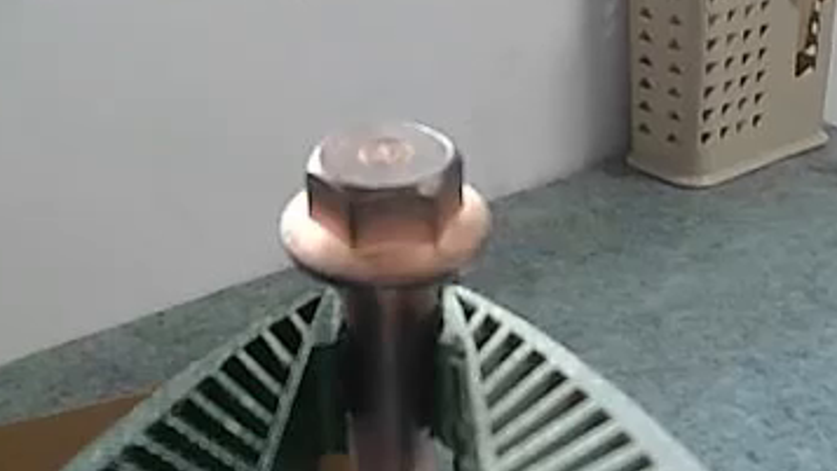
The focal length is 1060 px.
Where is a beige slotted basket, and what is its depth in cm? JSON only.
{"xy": [732, 24], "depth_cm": 63.3}
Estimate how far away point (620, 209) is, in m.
0.659
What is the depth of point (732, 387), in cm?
48.1
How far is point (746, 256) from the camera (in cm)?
59.7
